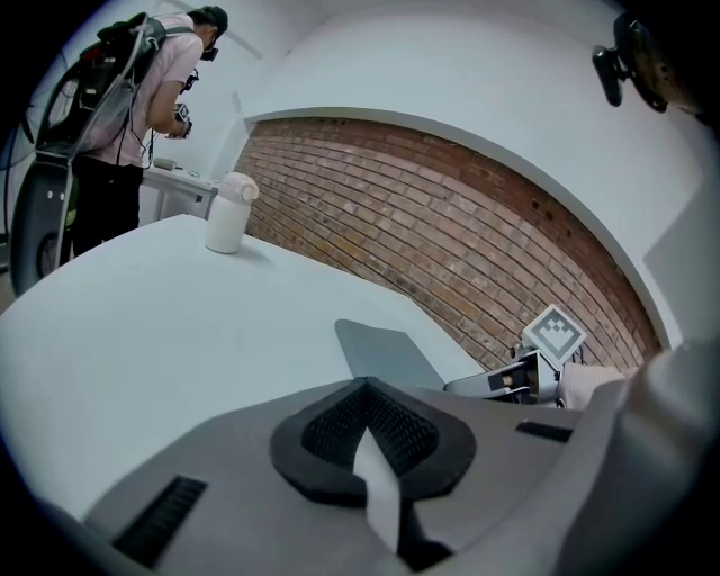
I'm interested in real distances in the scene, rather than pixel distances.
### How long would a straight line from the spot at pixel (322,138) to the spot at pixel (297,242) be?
I get 26.7 in.

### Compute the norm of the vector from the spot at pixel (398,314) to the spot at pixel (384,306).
roughly 1.8 in

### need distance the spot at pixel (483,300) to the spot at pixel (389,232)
Best guess: 18.9 in.

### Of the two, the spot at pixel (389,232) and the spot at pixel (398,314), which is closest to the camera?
It's the spot at pixel (398,314).

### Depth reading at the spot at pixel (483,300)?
About 23.1 in.

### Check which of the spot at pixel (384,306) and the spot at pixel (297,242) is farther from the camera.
the spot at pixel (297,242)

